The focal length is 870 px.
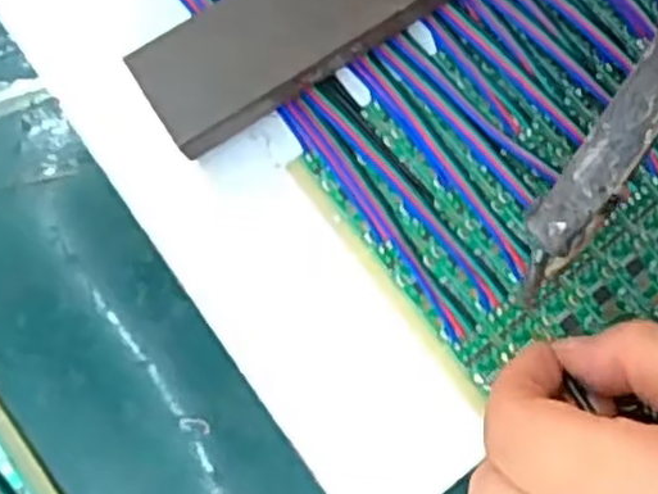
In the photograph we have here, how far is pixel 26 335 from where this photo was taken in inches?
10.82

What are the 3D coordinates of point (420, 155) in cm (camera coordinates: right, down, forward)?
(2.5, -2.5, 24.0)

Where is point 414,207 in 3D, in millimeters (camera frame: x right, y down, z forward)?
(24, -11, 239)

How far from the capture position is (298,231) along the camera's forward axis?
9.45 inches

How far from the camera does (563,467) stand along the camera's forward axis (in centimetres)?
17.6

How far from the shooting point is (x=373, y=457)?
0.233 meters

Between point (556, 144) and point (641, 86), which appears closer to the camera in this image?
point (641, 86)

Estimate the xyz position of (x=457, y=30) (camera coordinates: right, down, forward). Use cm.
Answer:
(3.7, -6.2, 24.1)

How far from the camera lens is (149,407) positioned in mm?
270

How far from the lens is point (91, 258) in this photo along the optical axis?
276mm

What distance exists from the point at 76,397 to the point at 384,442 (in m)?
0.096

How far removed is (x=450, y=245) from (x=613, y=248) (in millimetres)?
45

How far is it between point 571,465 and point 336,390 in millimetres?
76

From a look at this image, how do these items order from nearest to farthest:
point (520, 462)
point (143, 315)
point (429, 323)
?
point (520, 462), point (429, 323), point (143, 315)

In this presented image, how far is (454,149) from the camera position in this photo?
24.0 centimetres

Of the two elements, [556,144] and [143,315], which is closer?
[556,144]

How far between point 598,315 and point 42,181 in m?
0.170

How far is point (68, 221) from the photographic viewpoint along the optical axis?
0.277m

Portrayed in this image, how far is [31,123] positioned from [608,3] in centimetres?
18.0

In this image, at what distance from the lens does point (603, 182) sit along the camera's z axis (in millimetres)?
197

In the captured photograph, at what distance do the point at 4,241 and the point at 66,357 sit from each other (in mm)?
40

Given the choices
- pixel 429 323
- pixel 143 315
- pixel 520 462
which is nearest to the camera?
pixel 520 462

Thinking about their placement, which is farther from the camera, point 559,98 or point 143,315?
point 143,315
